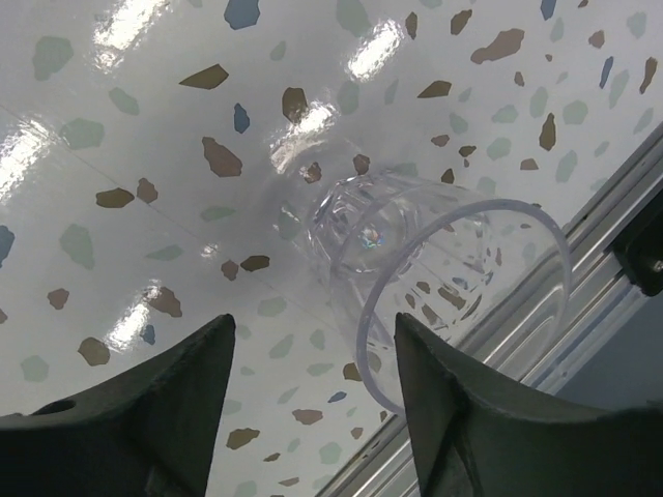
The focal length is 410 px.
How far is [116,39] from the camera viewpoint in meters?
0.145

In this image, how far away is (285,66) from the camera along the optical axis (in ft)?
0.550

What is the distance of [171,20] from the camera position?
0.487ft

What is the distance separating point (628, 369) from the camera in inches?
13.23

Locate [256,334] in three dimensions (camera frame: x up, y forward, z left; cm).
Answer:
(-4.4, 21.3, 4.3)

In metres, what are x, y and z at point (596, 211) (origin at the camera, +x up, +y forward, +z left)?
(0.026, 0.263, -0.170)

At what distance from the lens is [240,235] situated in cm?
18.9

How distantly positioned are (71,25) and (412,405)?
170mm

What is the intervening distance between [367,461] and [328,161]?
21.2 centimetres

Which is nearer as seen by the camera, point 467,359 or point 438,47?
point 467,359

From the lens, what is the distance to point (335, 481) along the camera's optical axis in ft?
0.917

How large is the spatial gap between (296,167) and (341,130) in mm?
27

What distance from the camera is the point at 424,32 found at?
0.182m

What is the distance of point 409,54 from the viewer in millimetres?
183

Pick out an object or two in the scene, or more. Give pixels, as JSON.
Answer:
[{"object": "clear cup", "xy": [415, 259]}]

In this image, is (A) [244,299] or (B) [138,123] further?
(A) [244,299]

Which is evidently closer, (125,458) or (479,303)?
(125,458)

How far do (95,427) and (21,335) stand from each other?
0.152 meters
